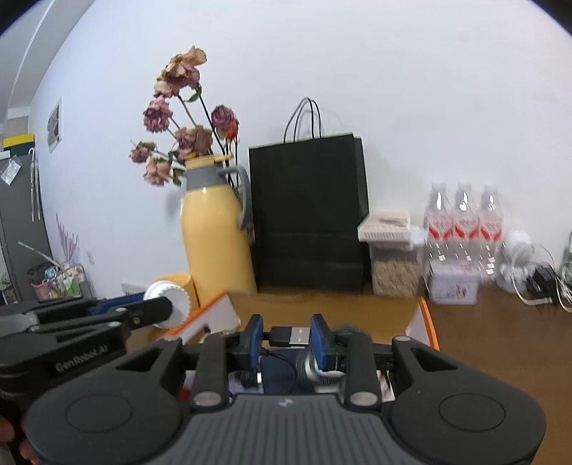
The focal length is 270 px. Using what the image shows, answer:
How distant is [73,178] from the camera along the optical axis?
1205mm

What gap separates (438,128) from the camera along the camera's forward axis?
0.469 m

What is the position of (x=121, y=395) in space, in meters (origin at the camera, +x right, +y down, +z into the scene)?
(-0.040, 0.033, 0.049)

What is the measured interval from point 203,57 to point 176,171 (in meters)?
0.301

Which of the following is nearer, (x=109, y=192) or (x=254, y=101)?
(x=254, y=101)

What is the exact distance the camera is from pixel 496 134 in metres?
0.408

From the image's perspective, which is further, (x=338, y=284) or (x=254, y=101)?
(x=254, y=101)

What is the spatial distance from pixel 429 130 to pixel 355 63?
235mm

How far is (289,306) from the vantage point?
0.430m

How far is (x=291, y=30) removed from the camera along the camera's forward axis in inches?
20.08

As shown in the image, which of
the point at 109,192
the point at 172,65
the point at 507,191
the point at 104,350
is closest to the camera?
the point at 104,350

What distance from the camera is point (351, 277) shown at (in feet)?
1.796

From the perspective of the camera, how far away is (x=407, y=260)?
1.564 feet

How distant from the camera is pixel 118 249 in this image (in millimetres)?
1155

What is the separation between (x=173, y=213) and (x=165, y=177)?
339 mm

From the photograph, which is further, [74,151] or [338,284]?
[74,151]

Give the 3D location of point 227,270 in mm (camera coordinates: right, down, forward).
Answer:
(-120, 25, 527)

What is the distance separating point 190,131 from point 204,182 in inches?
5.17

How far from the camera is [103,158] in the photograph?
1.008 metres

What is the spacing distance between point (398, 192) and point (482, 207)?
20.4 centimetres

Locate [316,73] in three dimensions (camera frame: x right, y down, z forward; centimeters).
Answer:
(7.3, -45.5, 53.8)

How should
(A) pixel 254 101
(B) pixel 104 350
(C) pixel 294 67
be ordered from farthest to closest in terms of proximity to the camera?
(A) pixel 254 101 > (C) pixel 294 67 > (B) pixel 104 350

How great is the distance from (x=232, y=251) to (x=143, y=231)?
27.66 inches
